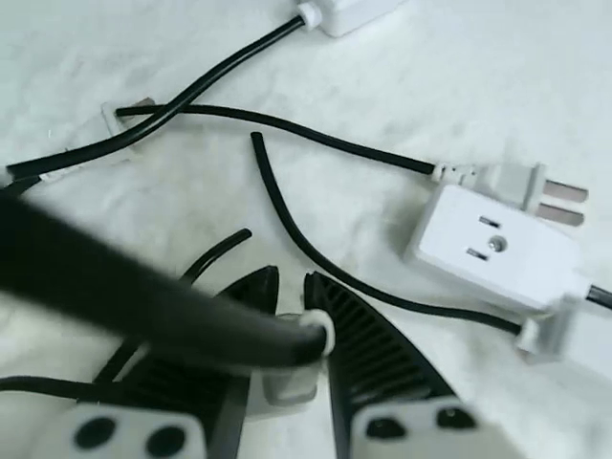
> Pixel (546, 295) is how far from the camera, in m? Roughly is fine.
About 0.14 m from the camera.
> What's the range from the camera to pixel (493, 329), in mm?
162 mm from the camera.
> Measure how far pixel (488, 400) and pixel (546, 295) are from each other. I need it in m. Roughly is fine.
My estimate is 0.04 m.
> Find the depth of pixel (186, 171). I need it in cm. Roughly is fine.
Depth: 18 cm.
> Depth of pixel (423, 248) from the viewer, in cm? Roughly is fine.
Depth: 15 cm.
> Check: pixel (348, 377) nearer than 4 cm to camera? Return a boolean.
False
